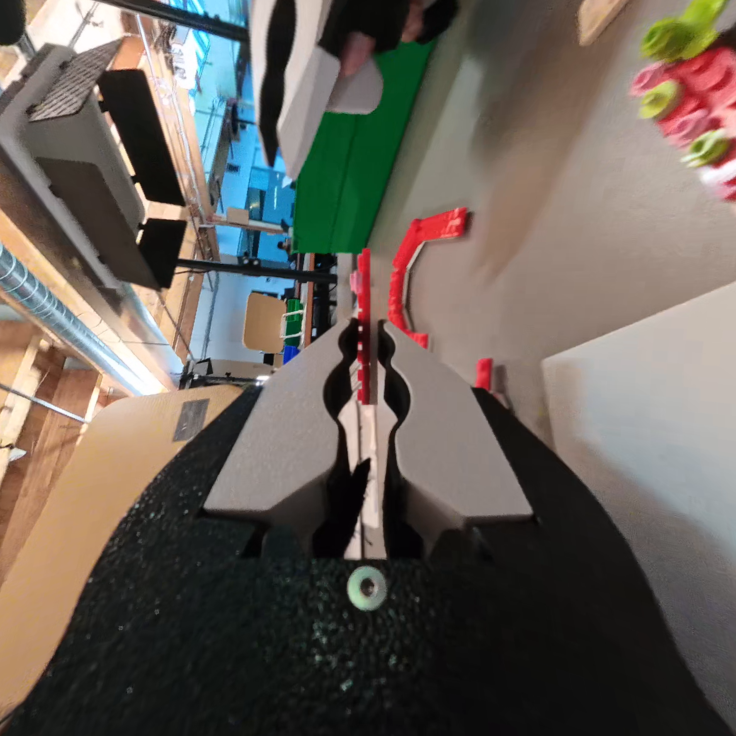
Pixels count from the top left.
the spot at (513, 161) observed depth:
16.0 cm
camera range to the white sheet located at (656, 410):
9.3 cm
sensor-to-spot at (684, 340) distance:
8.8 cm
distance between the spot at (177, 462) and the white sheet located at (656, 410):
12.2 cm
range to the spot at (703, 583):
8.1 cm
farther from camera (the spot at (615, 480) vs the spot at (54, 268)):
The spot at (54, 268)
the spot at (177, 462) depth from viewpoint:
7.3 cm
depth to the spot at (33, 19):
269.3 cm
